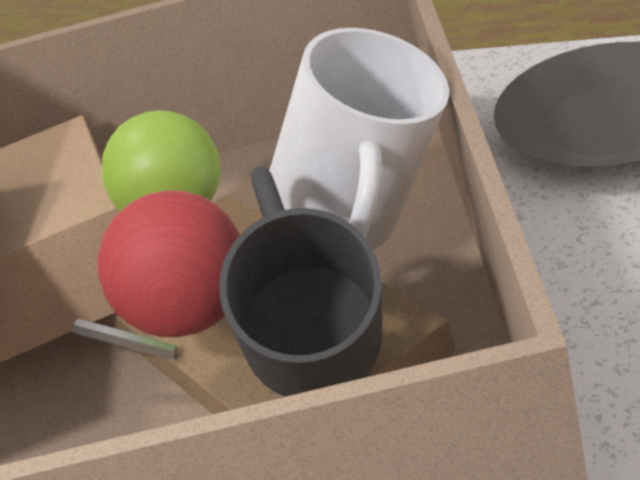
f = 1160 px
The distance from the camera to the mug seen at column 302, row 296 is 0.58 metres.
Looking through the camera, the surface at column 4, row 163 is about 0.73 metres away.
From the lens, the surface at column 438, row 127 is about 0.77 metres away.
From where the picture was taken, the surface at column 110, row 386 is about 0.65 metres away.
